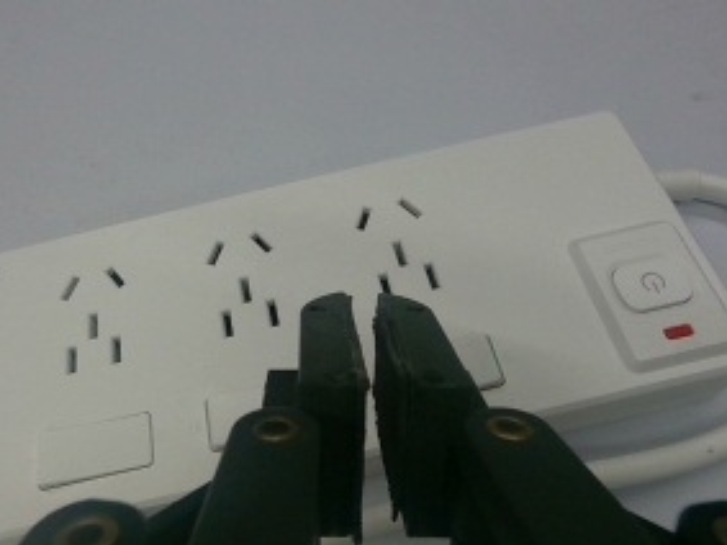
(1) Teleop here, how wide is the power button seen at (651, 284) so I can set the jaws?
Solution: 0.7 inches
